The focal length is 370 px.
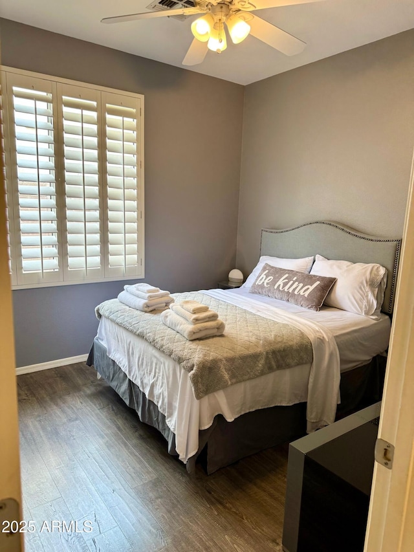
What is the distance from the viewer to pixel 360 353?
2717 millimetres

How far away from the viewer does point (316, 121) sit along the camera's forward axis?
3.58 m

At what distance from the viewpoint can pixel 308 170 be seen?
12.1 feet

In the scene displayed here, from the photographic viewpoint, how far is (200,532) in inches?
68.9

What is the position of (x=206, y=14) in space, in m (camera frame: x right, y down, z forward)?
(0.00, -1.50, 2.13)

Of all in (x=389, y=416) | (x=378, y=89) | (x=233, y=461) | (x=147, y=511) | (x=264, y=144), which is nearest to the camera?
(x=389, y=416)

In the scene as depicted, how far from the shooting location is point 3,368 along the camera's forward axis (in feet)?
1.68

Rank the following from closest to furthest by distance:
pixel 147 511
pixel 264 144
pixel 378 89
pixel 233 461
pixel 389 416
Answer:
pixel 389 416, pixel 147 511, pixel 233 461, pixel 378 89, pixel 264 144

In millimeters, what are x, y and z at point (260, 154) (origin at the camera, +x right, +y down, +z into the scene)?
(601, -1362, 4195)

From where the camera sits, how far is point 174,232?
402 cm

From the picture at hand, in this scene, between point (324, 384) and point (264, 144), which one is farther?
point (264, 144)

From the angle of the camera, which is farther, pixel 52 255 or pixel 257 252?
pixel 257 252

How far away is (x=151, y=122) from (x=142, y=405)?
2672mm

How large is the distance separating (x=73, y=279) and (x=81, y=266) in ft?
0.47

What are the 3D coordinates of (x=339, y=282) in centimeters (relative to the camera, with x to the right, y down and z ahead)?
(110, 5, 309)

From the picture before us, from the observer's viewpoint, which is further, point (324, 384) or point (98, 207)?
point (98, 207)

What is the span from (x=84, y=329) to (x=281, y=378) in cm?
210

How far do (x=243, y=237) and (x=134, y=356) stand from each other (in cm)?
244

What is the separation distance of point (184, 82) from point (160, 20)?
3.36ft

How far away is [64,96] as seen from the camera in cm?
316

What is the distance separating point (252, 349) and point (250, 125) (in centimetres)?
304

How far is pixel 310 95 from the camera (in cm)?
360

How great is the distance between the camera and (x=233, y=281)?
435 cm
